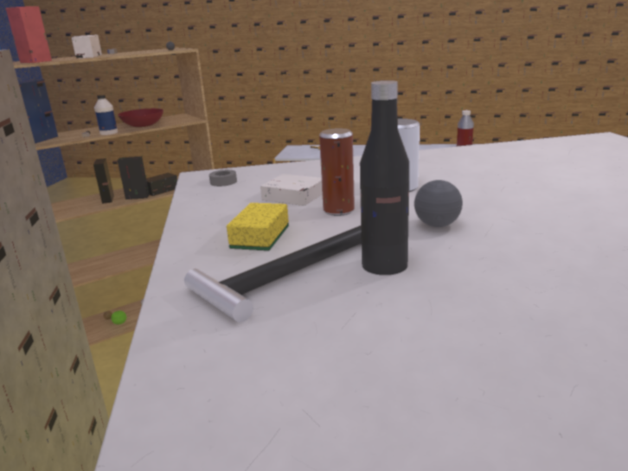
Operator: Tell me how far into the scene the ball at x=438, y=203 sits, measured from the camera.
Robot: Approximately 75.3 cm.
Operator: I need to know if the box at x=291, y=189 is closer than 70 cm to the camera. (Y/N)
Robot: N
Operator: Estimate the real-world distance between the box at x=291, y=189 and the ball at x=438, y=203.
Robot: That's roughly 27.3 cm.
Operator: What is the depth value of the sponge at x=258, y=226?
Robot: It's roughly 73.9 cm from the lens.
Operator: Work out whether point x=202, y=137 or point x=250, y=233 is the more distant one.
Robot: Point x=202, y=137 lies farther out.
Operator: Camera-wise, point x=618, y=148 or point x=464, y=195, which is closer?
Robot: Point x=464, y=195 is nearer the lens.
Operator: Depth of point x=369, y=199 from the viewer?
Robot: Around 63.1 cm.
